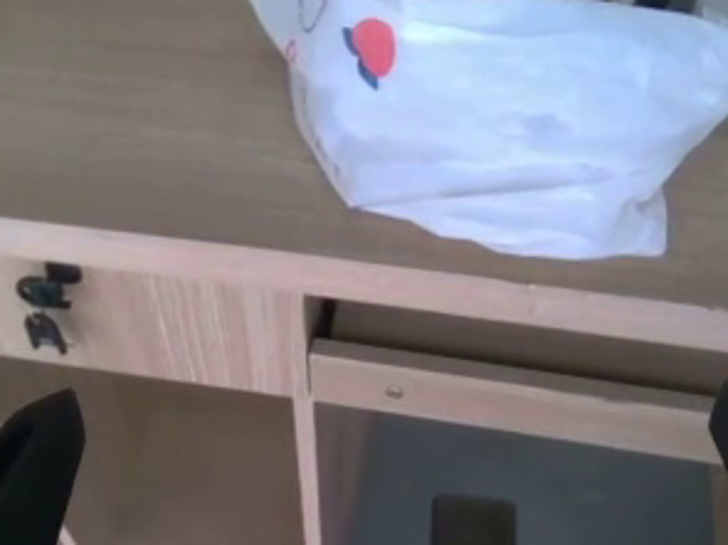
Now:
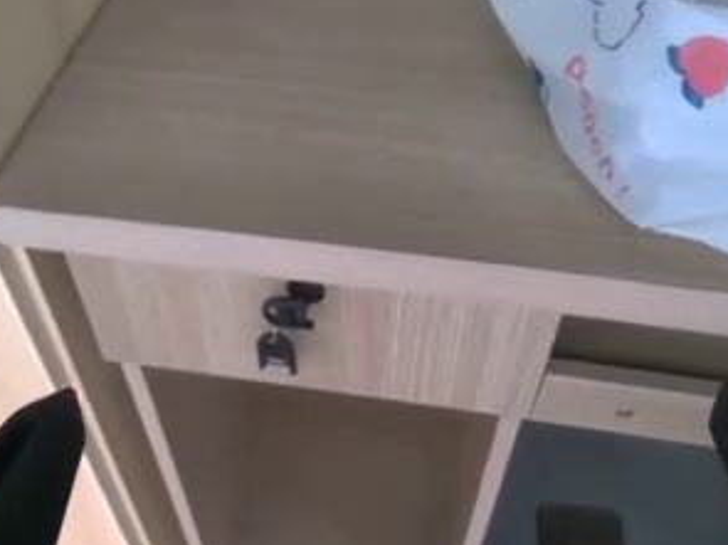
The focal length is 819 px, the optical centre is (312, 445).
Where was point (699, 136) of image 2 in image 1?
[384, 116]
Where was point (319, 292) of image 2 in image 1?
[76, 273]
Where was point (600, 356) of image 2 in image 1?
[361, 336]
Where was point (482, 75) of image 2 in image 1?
[250, 62]
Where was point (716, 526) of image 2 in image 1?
[607, 517]
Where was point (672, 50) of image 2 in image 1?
[346, 32]
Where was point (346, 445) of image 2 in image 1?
[231, 434]
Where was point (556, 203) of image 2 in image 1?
[290, 185]
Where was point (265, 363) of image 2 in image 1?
[37, 343]
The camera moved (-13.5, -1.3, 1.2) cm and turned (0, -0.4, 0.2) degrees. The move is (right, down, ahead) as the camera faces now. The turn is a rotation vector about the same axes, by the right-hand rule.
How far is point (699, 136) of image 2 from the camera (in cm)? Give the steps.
Match in image 1: (384, 116)
Lens distortion: small
Without the rotation = (384, 116) rotated by (0, 0.4, -0.2) degrees = (389, 116)
Shift in x = 389 − 699 = -310 px
Pixels from centre = 389 − 312 = 77 px
Depth = (focal length × move right − pixels from centre × move ahead) / shift = (819 × (-13.5) − 77 × 1.2) / (-310) = (-11056.5 − 92.4) / (-310) = -11148.9 / (-310) = 36.0 cm
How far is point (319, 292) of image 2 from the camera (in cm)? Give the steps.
Match in image 1: (76, 273)
Lens distortion: small
Without the rotation = (76, 273) rotated by (0, 0.4, -0.2) degrees = (82, 274)
Shift in x = 82 − 319 = -237 px
Pixels from centre = 82 − 312 = -230 px
Depth = (focal length × move right − pixels from centre × move ahead) / shift = (819 × (-13.5) − (-230) × 1.2) / (-237) = (-11056.5 − (-276)) / (-237) = -10780.5 / (-237) = 45.5 cm
